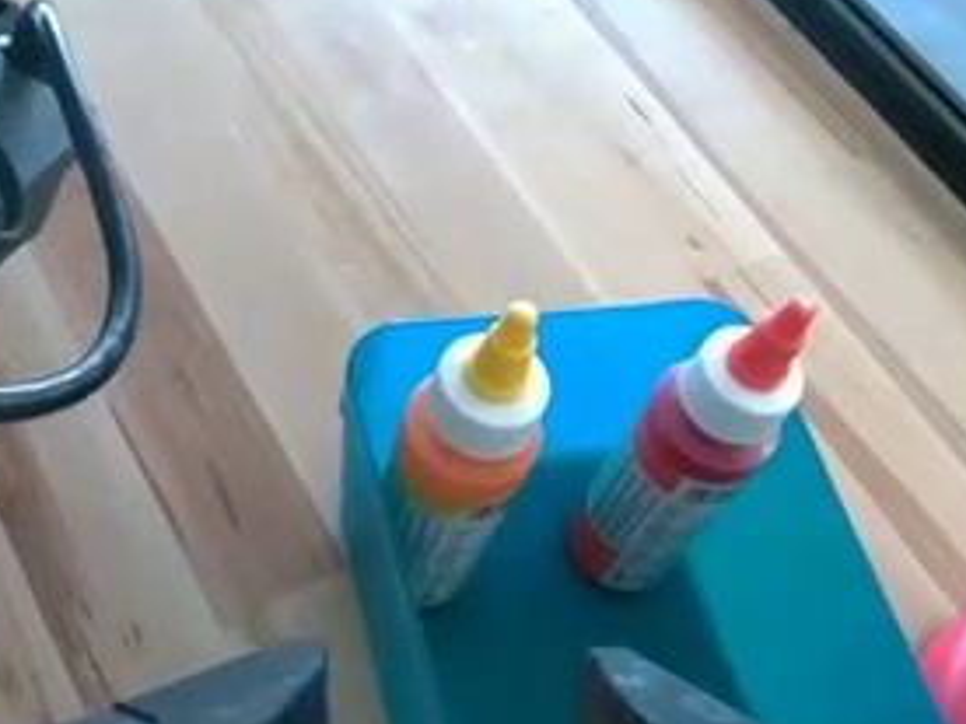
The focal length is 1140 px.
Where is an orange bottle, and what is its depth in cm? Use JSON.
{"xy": [467, 452], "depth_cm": 27.0}
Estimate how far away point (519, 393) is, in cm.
26.6
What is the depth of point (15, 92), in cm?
26.3
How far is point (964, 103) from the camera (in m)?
0.483
